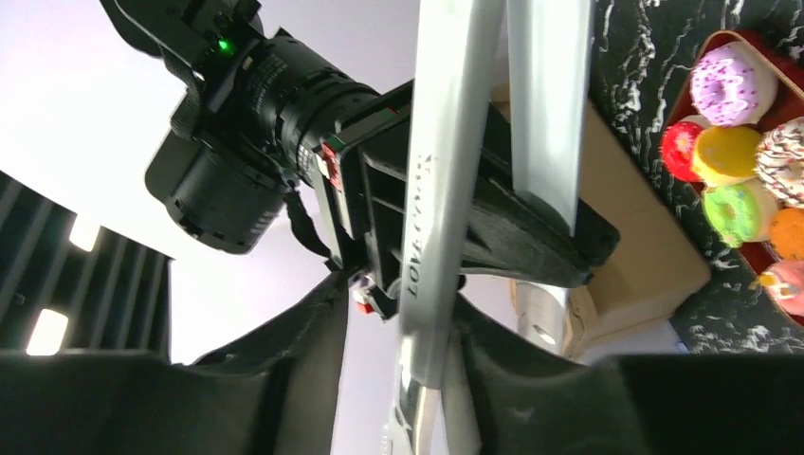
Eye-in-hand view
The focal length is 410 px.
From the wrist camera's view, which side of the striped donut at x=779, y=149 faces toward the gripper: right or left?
left

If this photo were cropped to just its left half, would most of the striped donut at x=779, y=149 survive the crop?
no

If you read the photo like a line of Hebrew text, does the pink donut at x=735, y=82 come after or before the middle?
before

